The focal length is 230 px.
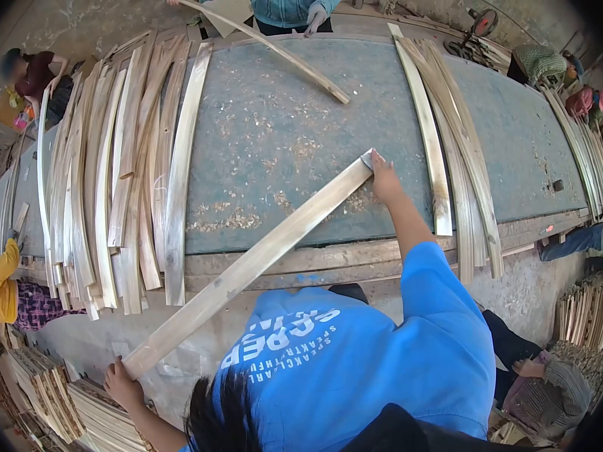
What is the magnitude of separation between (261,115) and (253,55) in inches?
12.98

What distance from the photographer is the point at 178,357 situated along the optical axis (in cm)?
127.0

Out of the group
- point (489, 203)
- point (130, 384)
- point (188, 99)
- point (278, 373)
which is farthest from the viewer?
point (188, 99)

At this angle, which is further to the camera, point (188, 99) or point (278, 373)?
point (188, 99)

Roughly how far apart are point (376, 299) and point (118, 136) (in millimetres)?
1545

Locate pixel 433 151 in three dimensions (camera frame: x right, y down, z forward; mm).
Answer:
(409, -228, 607)

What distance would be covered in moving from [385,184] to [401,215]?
0.10 meters

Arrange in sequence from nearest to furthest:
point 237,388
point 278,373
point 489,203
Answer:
point 237,388 → point 278,373 → point 489,203

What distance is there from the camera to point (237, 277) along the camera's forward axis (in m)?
0.47

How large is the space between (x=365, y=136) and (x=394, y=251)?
1.125 feet

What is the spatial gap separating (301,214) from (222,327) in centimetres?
111.8

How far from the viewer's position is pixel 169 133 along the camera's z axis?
24.08 inches

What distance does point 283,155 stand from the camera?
62.6 centimetres

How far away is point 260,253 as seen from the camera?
0.49 meters

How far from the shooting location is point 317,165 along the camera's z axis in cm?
62.4

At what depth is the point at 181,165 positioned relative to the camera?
0.59m

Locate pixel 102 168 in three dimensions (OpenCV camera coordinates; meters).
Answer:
(-0.664, -0.194, 0.546)

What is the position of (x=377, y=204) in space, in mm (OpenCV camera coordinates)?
(208, -58, 610)

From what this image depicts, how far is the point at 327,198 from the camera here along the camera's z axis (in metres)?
0.55

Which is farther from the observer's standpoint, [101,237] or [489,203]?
[489,203]

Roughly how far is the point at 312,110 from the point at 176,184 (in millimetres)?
460

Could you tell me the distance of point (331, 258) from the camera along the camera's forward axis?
1.885 ft
